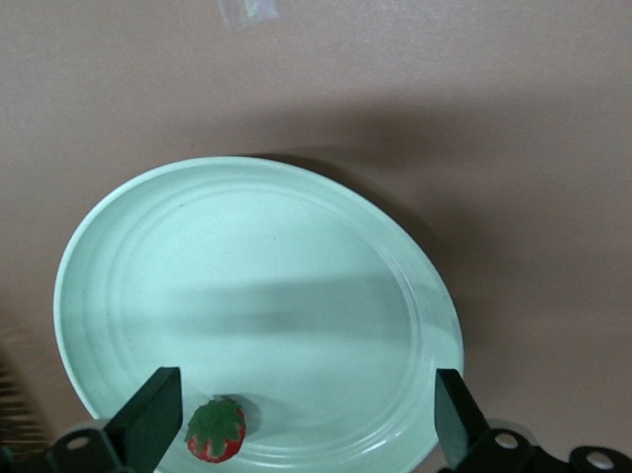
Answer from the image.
- Question for the scene: gripper goes 12cm ahead in its facing direction — is the plate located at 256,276 still beyond it?
- Nope.
- How far should the hand move laterally to line up with the plate?
- Left: 2.9cm.
- Which vertical adjustment, up or down in the camera picture, aims the jaws straight at the plate?
- Up.
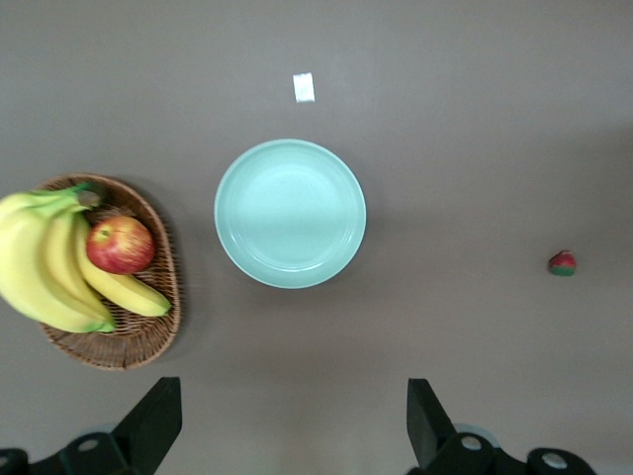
- Question for the scene: gripper goes 80cm ahead in its facing direction — is the empty plate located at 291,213 still beyond it?
- Nope.
- How far should the hand move laterally to line up with the empty plate?
- Left: 2.9cm.
- Which vertical adjustment, up or down in the camera picture, aims the jaws straight at the empty plate?
- Up.
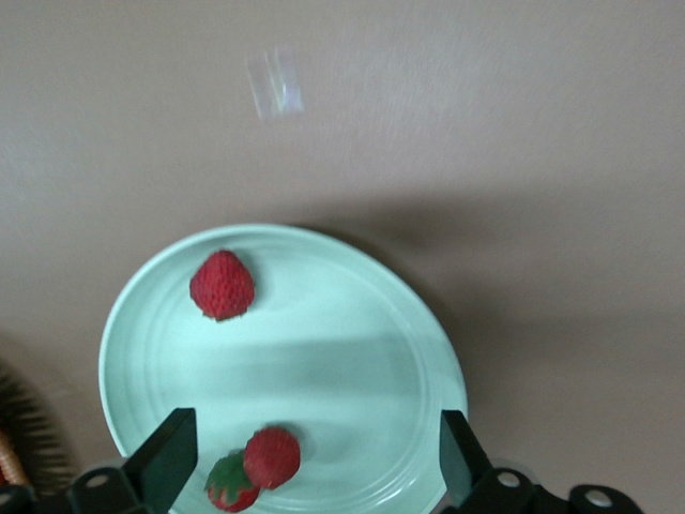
- Question for the scene: gripper goes 10cm ahead in its facing direction — is the pale mint-green plate located at 353,353 still beyond it?
- Nope.
- How far should the hand move laterally to line up with the pale mint-green plate located at 353,353?
- Right: 1.4cm.
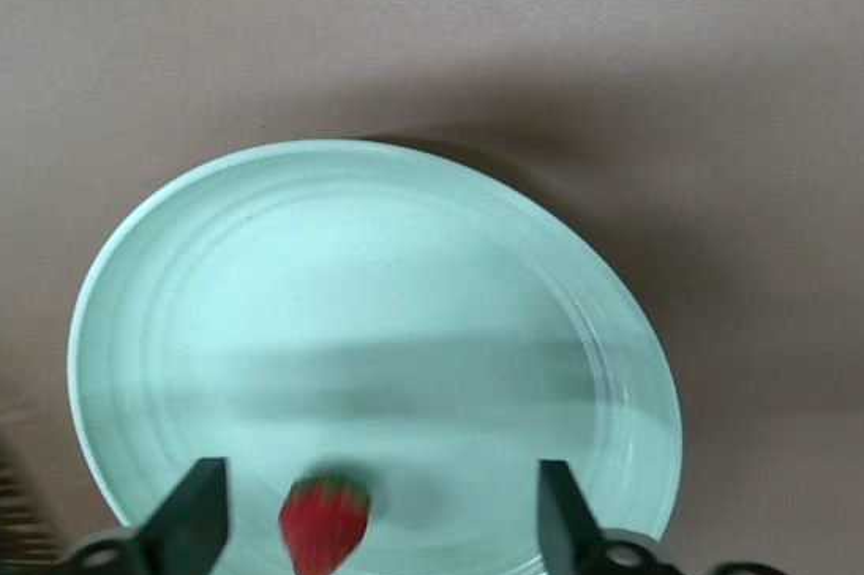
- Question for the scene: gripper goes 1cm ahead in its facing direction — is the plate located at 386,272 still beyond it?
- Yep.
- How far should the hand move laterally to line up with the strawberry?
- Left: 2.4cm.
